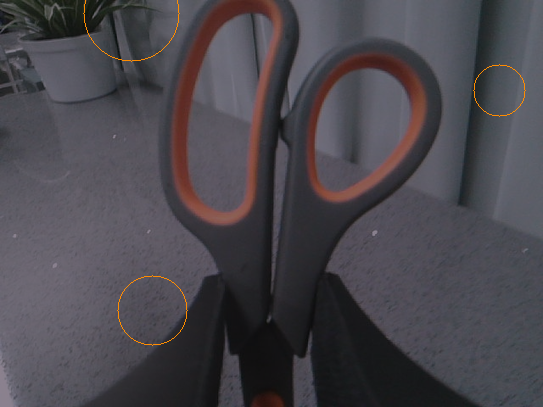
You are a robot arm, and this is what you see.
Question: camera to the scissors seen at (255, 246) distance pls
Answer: 102 millimetres

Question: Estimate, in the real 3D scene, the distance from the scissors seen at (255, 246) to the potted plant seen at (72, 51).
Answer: 859 millimetres

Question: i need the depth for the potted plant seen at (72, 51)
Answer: 812 millimetres

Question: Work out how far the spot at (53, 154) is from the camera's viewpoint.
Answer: 654 millimetres

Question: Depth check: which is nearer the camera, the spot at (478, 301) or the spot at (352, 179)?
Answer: the spot at (478, 301)

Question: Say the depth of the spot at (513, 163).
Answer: 401 millimetres

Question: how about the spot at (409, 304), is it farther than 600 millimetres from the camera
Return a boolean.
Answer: false

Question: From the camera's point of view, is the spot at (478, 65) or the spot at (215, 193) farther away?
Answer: the spot at (215, 193)

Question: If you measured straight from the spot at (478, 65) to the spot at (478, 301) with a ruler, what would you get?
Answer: 229 millimetres

